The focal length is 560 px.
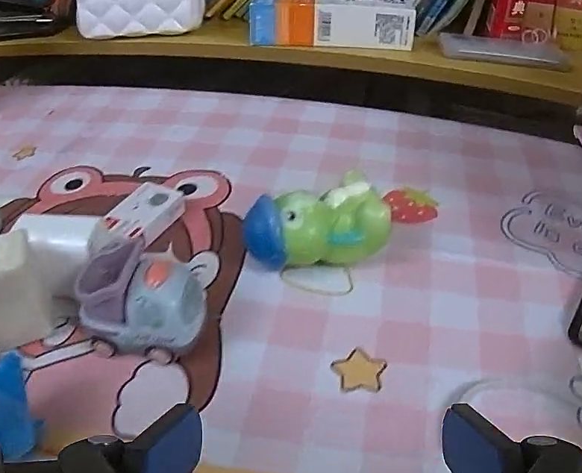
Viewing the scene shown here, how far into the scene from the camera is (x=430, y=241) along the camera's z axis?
326mm

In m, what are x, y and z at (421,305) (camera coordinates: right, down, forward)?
(0.068, 0.036, 0.285)

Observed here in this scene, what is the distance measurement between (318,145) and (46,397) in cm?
26.6

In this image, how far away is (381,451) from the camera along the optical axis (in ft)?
0.715

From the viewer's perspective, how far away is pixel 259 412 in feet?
0.769

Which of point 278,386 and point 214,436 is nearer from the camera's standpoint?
point 214,436

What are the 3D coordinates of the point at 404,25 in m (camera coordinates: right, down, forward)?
(0.097, -0.187, 0.459)

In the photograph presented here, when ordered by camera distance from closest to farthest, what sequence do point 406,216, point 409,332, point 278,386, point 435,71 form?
1. point 278,386
2. point 409,332
3. point 406,216
4. point 435,71

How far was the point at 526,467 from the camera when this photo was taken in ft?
0.284

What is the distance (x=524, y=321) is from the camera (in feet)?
0.904

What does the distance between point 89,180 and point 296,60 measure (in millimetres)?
211

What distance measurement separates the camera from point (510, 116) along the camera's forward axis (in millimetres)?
471

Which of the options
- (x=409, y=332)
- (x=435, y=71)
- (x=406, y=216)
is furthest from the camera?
(x=435, y=71)

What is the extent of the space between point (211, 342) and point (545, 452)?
0.658ft

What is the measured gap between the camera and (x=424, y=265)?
310 millimetres

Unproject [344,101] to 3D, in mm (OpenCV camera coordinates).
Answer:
(49, -126, 508)

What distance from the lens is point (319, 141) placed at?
421mm

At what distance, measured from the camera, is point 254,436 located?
0.225 metres

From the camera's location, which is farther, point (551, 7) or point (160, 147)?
point (551, 7)

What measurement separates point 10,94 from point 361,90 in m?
0.355

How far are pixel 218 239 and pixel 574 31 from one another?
441 mm

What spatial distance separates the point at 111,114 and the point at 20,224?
21.9cm

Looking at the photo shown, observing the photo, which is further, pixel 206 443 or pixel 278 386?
pixel 278 386
